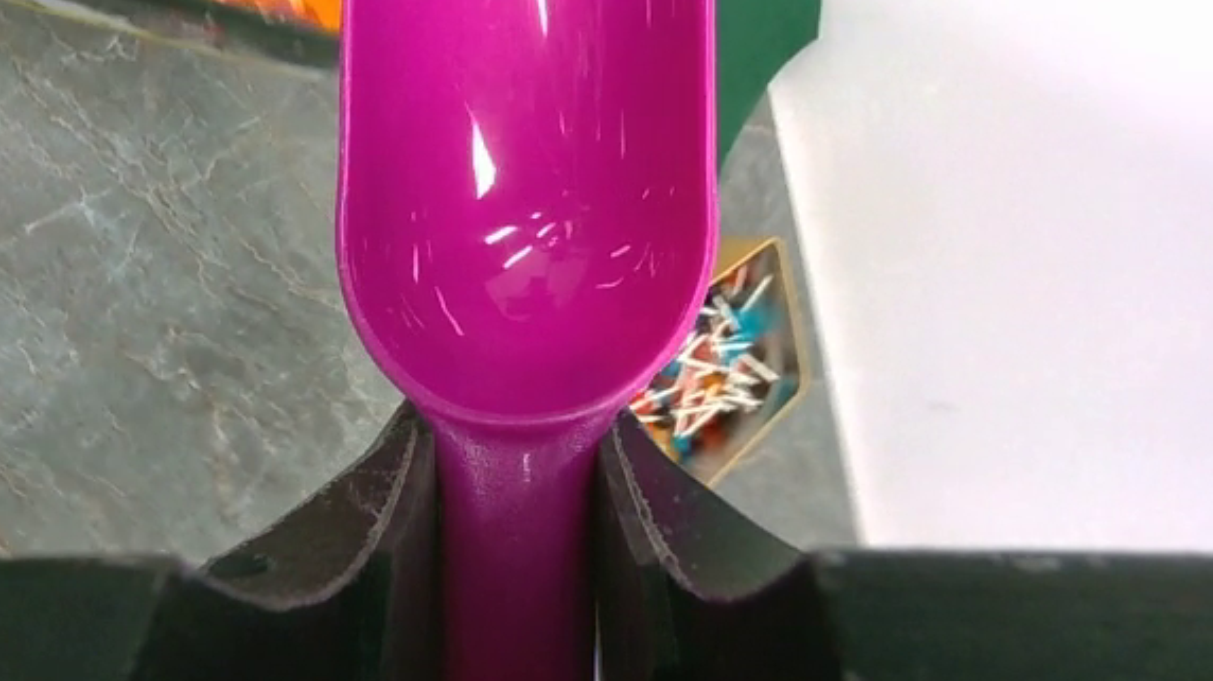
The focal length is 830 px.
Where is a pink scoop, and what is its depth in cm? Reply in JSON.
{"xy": [526, 206], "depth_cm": 11.3}
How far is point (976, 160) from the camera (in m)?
0.541
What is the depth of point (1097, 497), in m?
0.590
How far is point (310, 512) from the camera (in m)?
0.089
